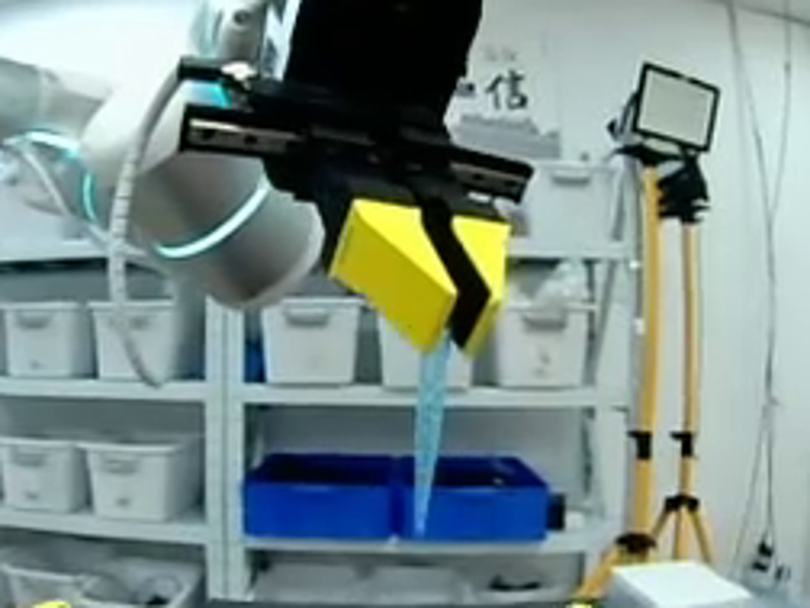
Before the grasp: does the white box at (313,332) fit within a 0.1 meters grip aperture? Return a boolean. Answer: false
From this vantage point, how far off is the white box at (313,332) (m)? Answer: 1.83 meters
